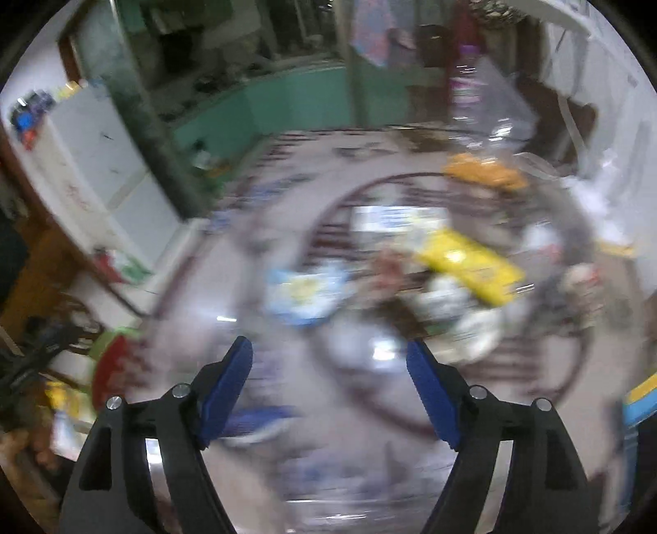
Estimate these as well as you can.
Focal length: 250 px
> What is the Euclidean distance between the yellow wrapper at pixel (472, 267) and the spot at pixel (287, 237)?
approximately 10 inches
